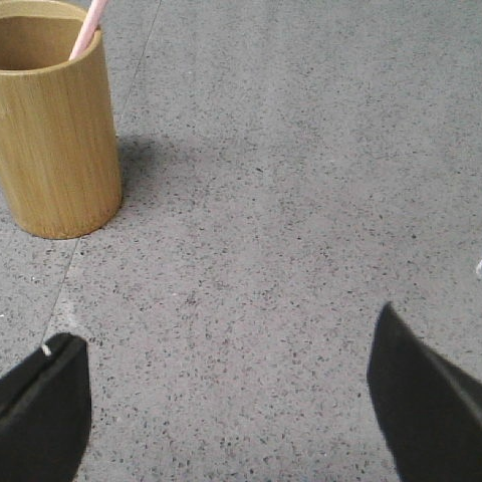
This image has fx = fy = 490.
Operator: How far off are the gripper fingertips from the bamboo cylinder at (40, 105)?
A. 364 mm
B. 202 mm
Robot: B. 202 mm
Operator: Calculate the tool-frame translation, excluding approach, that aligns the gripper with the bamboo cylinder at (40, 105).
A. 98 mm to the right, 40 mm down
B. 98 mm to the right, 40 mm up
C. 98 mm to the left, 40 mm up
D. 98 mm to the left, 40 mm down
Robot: C. 98 mm to the left, 40 mm up
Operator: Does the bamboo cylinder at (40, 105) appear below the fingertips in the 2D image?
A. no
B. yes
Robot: A. no
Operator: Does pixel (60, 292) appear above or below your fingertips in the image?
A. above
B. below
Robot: A. above
